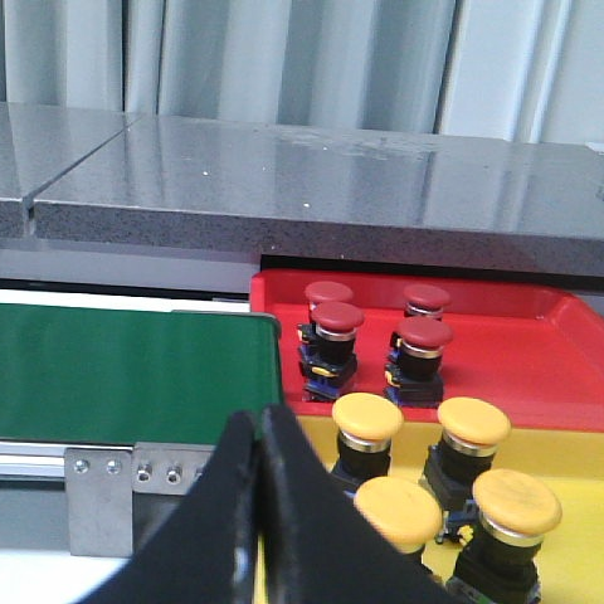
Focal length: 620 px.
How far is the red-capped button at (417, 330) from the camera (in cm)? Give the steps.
True size ≈ 3.5 cm
Edge pixels: (399, 324), (449, 341)
Size in pixels = √((449 - 399)² + (341 - 324)²) = 53 px
Depth = focal length × true size / size in pixels = 620 × 3.5 / 53 = 40.9 cm
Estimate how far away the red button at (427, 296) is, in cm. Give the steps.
True size ≈ 3.4 cm
Edge pixels: (405, 296), (449, 296)
Size in pixels = 449 - 405 = 44 px
Depth = focal length × true size / size in pixels = 620 × 3.4 / 44 = 47.9 cm
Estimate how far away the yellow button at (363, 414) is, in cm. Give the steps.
True size ≈ 3.6 cm
Edge pixels: (335, 403), (398, 428)
Size in pixels = √((398 - 335)² + (428 - 403)²) = 68 px
Depth = focal length × true size / size in pixels = 620 × 3.6 / 68 = 32.8 cm
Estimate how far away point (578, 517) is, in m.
0.376
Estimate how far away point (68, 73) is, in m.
1.183
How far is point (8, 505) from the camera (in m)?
0.353
